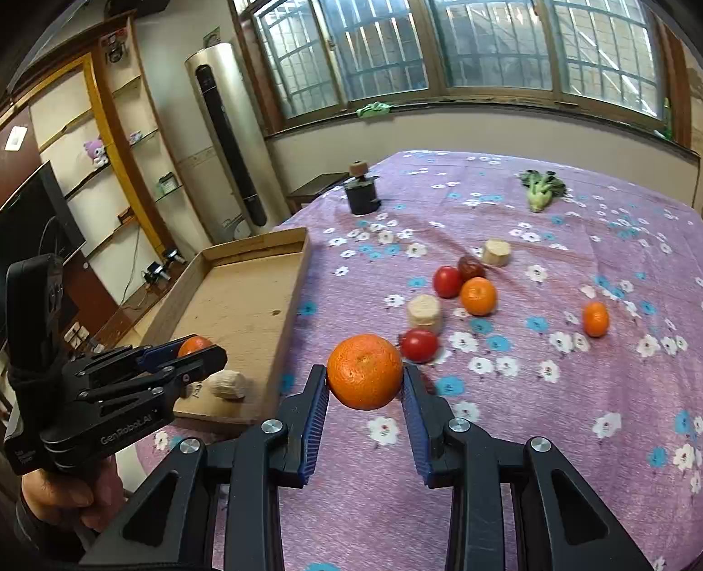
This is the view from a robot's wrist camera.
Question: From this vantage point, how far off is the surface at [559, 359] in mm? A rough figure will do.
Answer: 188 millimetres

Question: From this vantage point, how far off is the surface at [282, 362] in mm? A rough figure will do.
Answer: 257 millimetres

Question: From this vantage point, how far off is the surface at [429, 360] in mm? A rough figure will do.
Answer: 229 millimetres

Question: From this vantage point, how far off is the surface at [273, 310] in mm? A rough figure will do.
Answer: 335 millimetres

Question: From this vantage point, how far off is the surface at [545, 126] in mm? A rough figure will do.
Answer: 870 millimetres

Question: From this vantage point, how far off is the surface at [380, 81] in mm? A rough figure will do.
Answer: 1422 millimetres

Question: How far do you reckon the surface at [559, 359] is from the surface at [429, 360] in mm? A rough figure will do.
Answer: 120 millimetres

